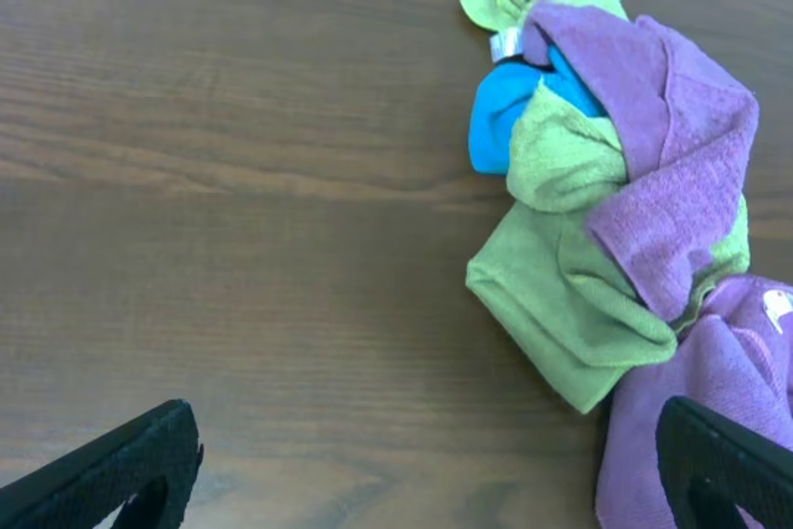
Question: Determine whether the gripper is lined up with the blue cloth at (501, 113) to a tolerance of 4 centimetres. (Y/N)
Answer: N.

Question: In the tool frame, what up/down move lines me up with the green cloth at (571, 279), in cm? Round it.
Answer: The up/down offset of the green cloth at (571, 279) from the tool axis, in the gripper's own frame, is 7 centimetres down.

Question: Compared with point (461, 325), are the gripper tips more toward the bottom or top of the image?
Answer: The gripper tips are closer to the bottom edge than point (461, 325).

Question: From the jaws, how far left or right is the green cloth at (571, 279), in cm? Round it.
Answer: Roughly 10 centimetres to the right for the green cloth at (571, 279).

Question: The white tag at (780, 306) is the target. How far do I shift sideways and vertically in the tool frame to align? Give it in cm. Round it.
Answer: In the end effector's frame, pointing the fingers straight at the white tag at (780, 306) calls for a shift of 23 centimetres to the right and 8 centimetres down.

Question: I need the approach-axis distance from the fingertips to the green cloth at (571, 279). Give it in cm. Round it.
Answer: 21 centimetres.

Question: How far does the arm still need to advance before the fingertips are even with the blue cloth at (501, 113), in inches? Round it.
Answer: 12 inches forward.

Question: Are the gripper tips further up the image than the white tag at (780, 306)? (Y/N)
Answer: N.

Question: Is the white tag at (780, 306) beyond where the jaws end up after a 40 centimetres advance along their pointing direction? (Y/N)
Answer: N.

